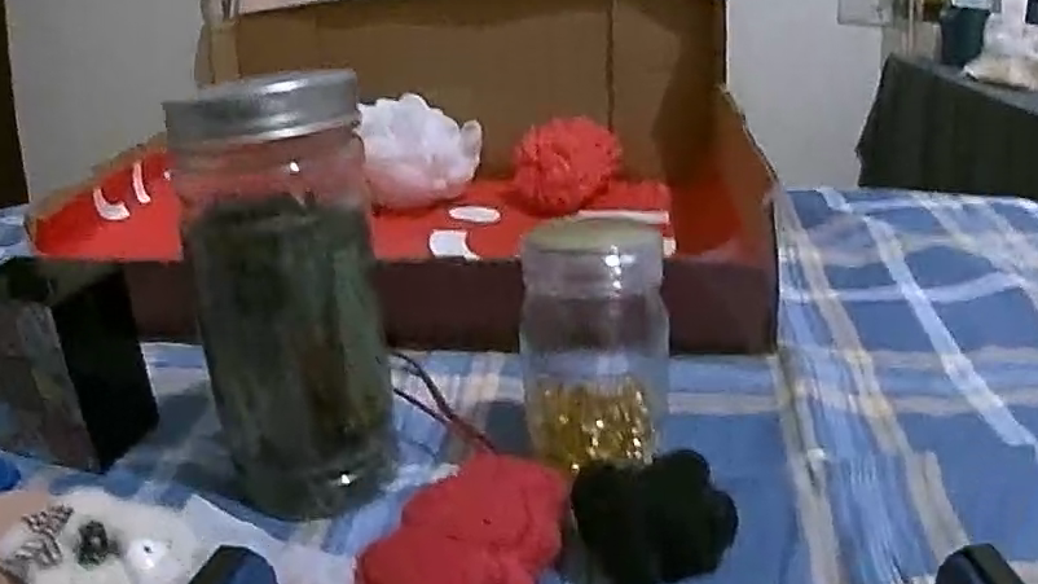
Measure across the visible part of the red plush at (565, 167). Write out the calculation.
Physical size ≈ 6.9 cm
Edge pixels: (511, 167), (619, 167)
Size in the image = 619 − 511 = 108 px
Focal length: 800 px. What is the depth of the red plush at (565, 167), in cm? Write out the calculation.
Depth = focal length × physical size ÷ size in the image = 800 × 6.9 ÷ 108 = 51.1 cm
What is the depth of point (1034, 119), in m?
0.804
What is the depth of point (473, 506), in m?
0.190
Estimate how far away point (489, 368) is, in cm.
29.8
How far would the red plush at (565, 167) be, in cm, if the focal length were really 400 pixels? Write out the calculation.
Depth = focal length × physical size ÷ size in the image = 400 × 6.9 ÷ 108 = 25.6 cm
